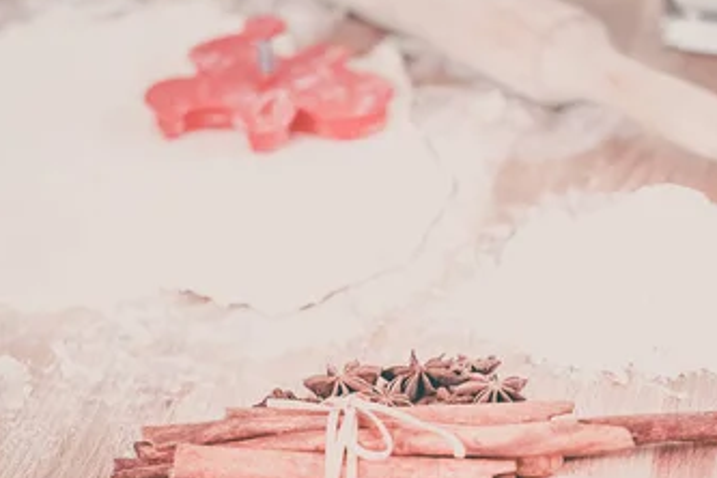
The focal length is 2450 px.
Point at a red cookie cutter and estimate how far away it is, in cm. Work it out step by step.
Location: (272, 91)
Endpoints: (151, 89), (392, 95)
Apparent span = √((392 − 151)² + (95 − 89)²) = 241 px
True span ≈ 10.7 cm
Distance from the camera = focal length × true span ÷ apparent span = 2450 × 10.7 ÷ 241 = 108.8 cm
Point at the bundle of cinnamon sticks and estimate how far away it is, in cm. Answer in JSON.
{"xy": [412, 448], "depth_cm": 88.2}
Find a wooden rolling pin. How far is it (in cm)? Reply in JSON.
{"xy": [453, 5], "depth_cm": 111.2}
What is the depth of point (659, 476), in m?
0.896
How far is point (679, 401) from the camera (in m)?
0.929
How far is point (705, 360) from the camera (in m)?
0.946
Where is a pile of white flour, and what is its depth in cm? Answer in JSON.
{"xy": [651, 285], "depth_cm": 98.6}
